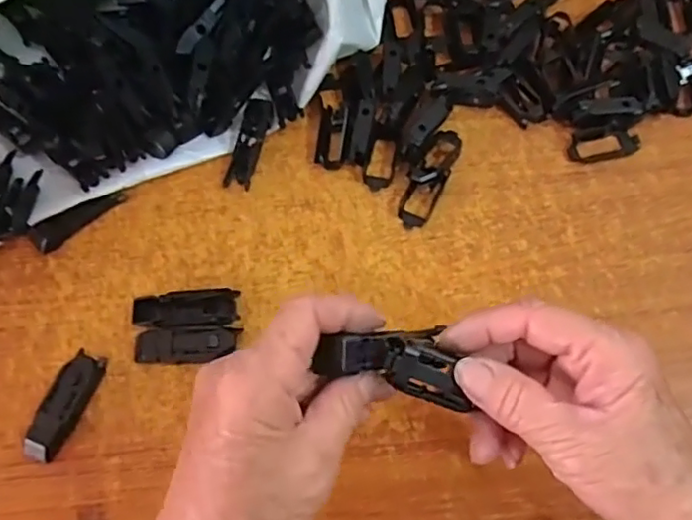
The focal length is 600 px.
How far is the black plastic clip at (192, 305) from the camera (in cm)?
39.4
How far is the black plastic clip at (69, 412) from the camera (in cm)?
37.1
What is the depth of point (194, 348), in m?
0.375
